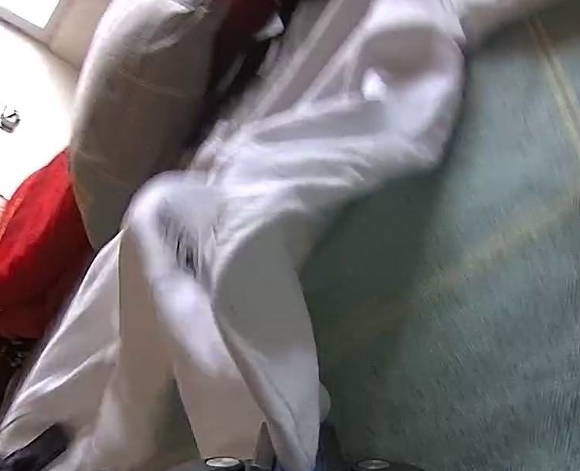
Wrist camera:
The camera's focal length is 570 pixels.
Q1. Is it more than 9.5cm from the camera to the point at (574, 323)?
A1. yep

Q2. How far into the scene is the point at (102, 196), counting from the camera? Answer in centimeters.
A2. about 86.4cm

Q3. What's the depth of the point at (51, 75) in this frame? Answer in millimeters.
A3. about 2755mm

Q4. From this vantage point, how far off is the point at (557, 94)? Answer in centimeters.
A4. about 17.6cm

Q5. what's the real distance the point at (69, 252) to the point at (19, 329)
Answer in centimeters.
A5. about 30.0cm

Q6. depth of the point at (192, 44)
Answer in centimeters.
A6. about 75.0cm

